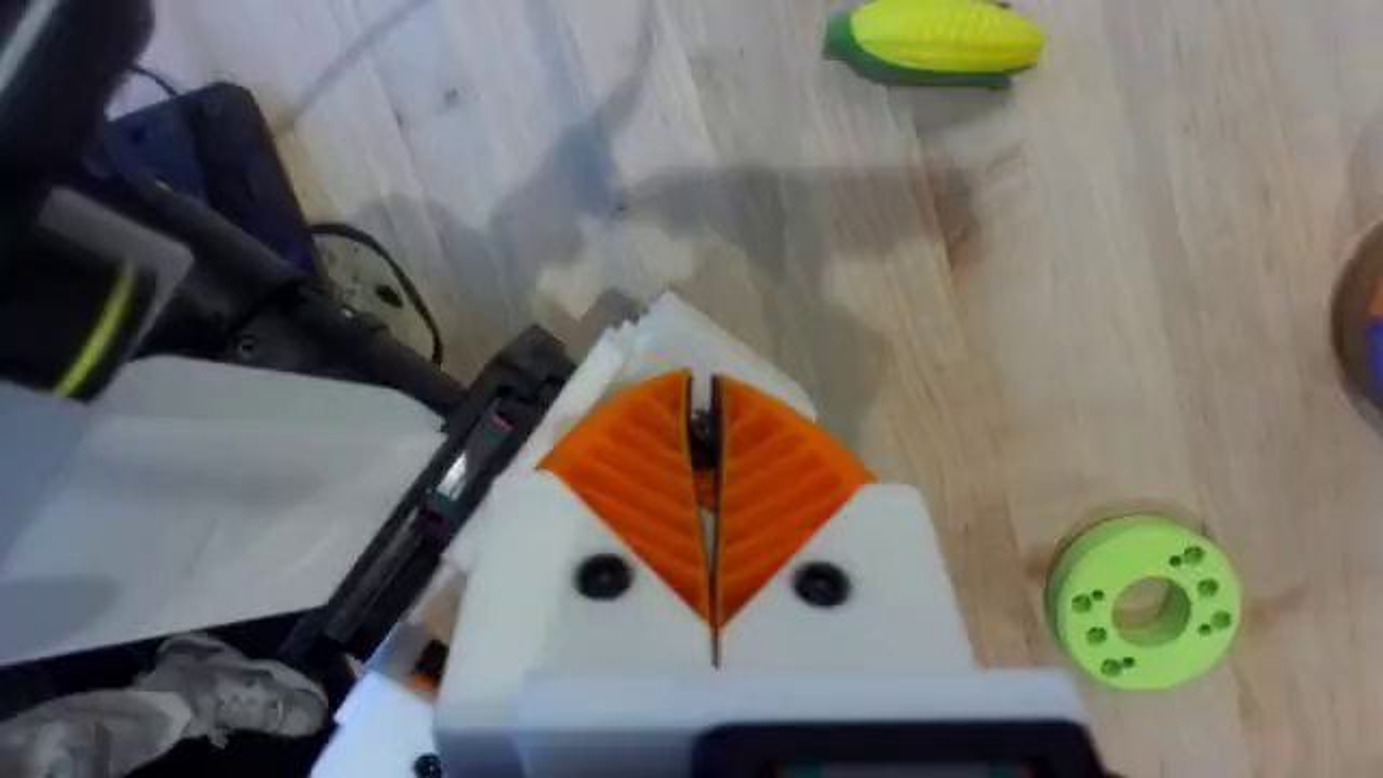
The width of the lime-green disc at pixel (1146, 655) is 9.0cm.
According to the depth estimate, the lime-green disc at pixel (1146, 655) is 39.0cm from the camera.
